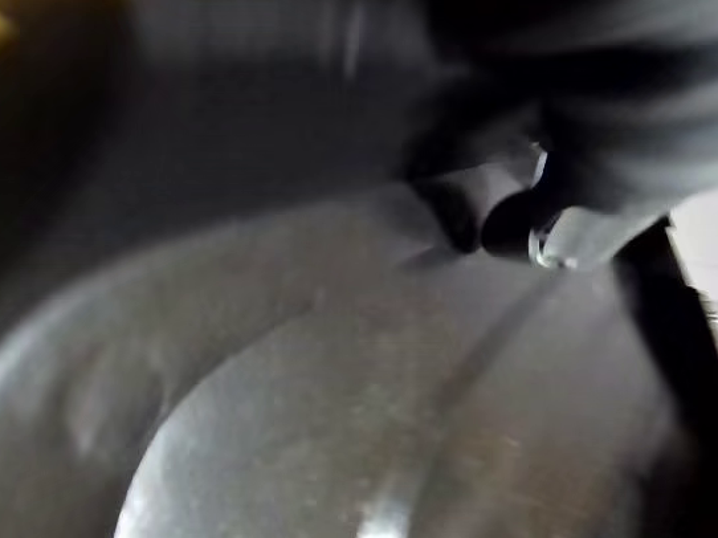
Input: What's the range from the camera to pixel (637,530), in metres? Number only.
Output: 0.128
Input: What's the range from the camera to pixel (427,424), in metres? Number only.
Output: 0.113
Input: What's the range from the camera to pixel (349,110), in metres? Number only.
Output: 0.085
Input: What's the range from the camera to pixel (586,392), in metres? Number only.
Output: 0.139
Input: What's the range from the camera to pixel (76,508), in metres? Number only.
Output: 0.071
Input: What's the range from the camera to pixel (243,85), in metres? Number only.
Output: 0.073
